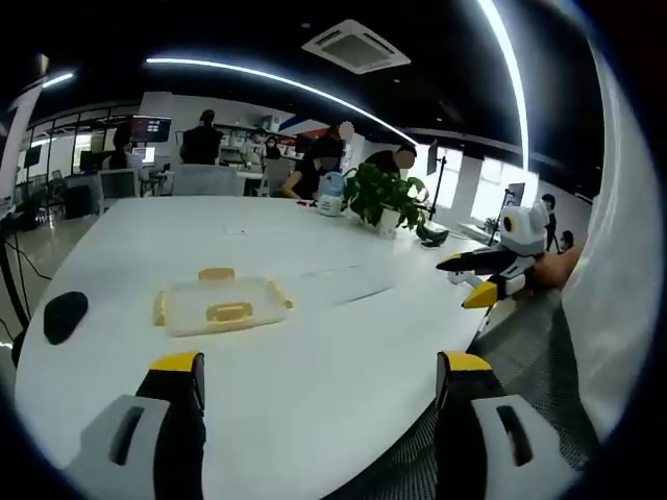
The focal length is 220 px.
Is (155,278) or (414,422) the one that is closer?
(414,422)

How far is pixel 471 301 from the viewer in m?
0.225

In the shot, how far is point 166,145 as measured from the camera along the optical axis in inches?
144.56

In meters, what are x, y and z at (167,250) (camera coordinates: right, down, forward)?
(-0.355, -0.005, 0.387)

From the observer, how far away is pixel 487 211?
176.33 inches

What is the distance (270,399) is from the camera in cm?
17.2

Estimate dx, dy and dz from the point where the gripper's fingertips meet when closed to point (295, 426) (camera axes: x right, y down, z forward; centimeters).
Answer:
(-2.8, 10.4, 2.6)

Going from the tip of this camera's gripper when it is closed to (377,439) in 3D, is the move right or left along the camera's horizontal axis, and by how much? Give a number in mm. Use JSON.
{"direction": "right", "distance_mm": 47}

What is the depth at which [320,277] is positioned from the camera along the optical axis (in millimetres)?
437

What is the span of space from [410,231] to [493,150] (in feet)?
17.526

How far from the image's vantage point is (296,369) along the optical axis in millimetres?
217

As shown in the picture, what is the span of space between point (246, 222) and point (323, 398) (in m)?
0.620

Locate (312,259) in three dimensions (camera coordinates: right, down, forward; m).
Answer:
(-0.041, 0.016, 0.512)

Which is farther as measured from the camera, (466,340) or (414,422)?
(466,340)

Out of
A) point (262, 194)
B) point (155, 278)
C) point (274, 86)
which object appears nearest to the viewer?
point (155, 278)

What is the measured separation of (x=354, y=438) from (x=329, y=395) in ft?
0.182

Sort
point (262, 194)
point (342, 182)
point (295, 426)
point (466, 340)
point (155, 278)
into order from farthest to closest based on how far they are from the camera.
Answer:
point (262, 194), point (342, 182), point (466, 340), point (155, 278), point (295, 426)

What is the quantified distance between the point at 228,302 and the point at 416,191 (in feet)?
2.810

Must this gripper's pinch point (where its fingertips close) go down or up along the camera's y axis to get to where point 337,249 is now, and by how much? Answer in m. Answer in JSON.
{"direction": "up", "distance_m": 0.060}

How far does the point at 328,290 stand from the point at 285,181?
179.7 cm

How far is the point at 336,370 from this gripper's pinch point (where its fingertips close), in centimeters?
13.3

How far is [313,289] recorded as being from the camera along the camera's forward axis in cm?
39.2

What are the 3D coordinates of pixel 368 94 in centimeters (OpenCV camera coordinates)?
(82.1, -337.9, 376.7)

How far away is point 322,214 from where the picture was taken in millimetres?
1057

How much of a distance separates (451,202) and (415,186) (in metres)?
5.188

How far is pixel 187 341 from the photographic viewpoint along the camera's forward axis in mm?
205

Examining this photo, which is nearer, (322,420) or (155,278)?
(322,420)
